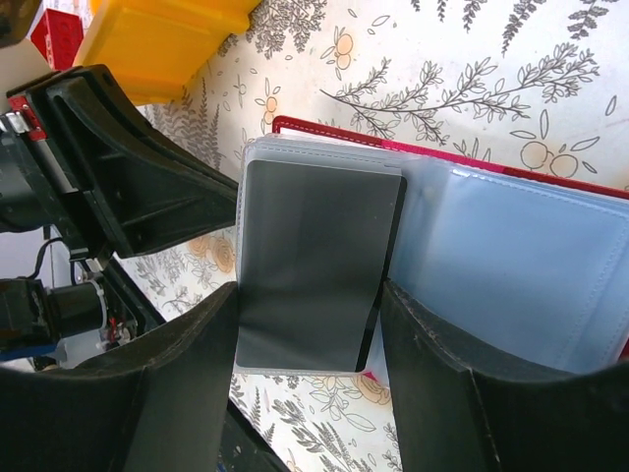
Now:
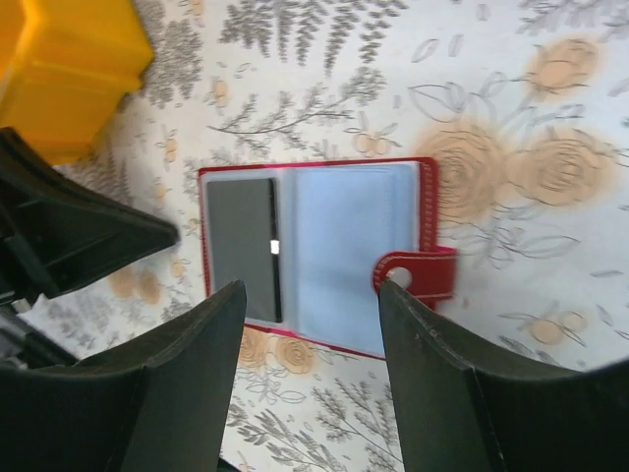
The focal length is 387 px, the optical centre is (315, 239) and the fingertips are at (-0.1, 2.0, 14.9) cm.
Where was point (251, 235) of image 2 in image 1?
[356, 232]
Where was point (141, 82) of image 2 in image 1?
[249, 22]
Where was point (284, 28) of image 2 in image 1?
out of view
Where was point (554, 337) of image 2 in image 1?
out of view
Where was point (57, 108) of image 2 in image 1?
[154, 45]
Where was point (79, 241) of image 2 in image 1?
[157, 202]
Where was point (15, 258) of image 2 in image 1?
[92, 213]
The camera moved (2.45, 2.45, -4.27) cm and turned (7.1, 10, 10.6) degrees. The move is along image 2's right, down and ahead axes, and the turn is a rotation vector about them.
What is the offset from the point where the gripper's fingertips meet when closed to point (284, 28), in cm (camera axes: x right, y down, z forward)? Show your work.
Match in image 1: out of view, so can't triangulate
Estimated depth ~ 20.9 cm
Right of the camera ~ -1.7 cm
Down from the camera ~ -11.6 cm
Offset = (right, down, depth) - fingertips = (-1.7, -11.6, 20.9) - (-0.1, 2.0, 14.9) = (-1.6, -13.6, 6.0) cm
Would the fingertips close on that exact spot? no
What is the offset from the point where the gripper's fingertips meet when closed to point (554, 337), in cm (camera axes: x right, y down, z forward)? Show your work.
Match in image 1: out of view, so can't triangulate
Estimated depth ~ 16.1 cm
Right of the camera ~ 10.1 cm
Down from the camera ~ 4.1 cm
Offset = (right, down, depth) - fingertips = (10.1, 4.1, 16.1) - (-0.1, 2.0, 14.9) = (10.2, 2.1, 1.2) cm
Would the fingertips close on that exact spot? no
